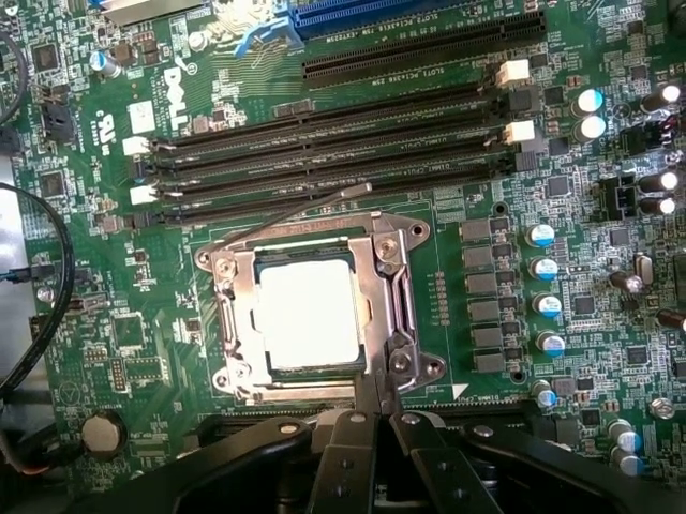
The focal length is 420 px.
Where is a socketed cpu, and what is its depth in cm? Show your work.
Position in the image: (309, 313)
Edge pixels: (301, 262), (310, 366)
Size in the image = √((310 - 301)² + (366 - 262)²) = 104 px
Actual size ≈ 4.3 cm
Distance = focal length × actual size / size in the image = 420 × 4.3 / 104 = 17.4 cm
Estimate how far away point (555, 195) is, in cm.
15.7
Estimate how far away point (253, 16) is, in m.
0.174
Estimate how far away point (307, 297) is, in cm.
17.1
